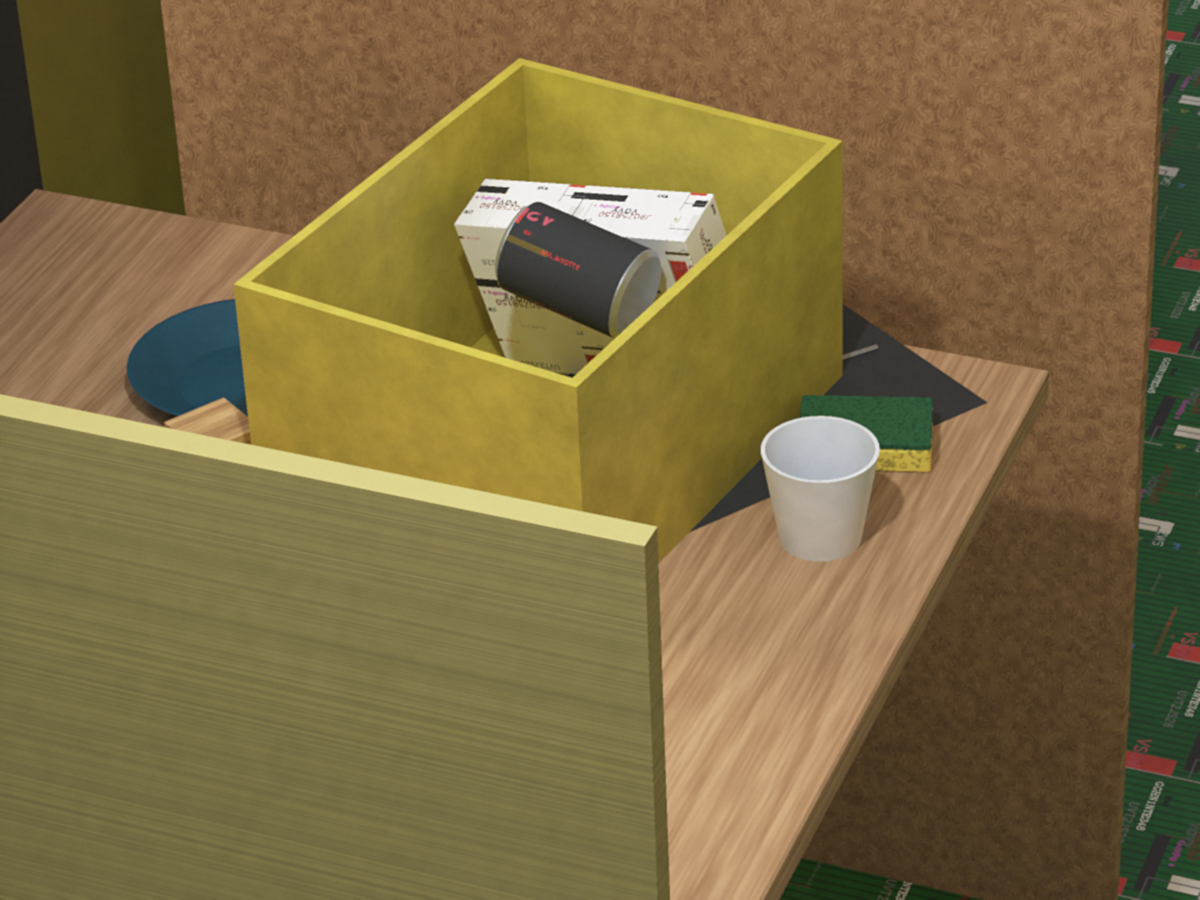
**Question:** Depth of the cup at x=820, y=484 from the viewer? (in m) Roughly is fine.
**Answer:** By my estimate, the cup at x=820, y=484 is 2.7 m from the camera.

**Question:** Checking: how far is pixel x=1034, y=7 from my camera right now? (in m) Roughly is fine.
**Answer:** Pixel x=1034, y=7 appears at a camera distance of 3.1 m.

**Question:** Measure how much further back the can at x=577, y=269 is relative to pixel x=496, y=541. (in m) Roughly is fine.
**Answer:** Subtracting the depth of pixel x=496, y=541 from that of the can at x=577, y=269 gives 0.7 m.

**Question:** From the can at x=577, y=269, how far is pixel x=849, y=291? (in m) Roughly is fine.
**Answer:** The can at x=577, y=269 and pixel x=849, y=291 are 0.7 m apart.

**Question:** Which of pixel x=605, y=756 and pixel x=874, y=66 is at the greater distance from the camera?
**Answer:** Depth comparison of pixel x=605, y=756 and pixel x=874, y=66: the farther is pixel x=874, y=66.

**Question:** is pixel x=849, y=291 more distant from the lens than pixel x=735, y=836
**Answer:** yes

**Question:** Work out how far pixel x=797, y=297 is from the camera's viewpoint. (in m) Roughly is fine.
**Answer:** From the lens, pixel x=797, y=297 is about 2.9 m away.

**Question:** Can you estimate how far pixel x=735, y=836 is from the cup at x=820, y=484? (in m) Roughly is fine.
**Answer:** The straight-line distance between the cup at x=820, y=484 and pixel x=735, y=836 is 0.3 m.

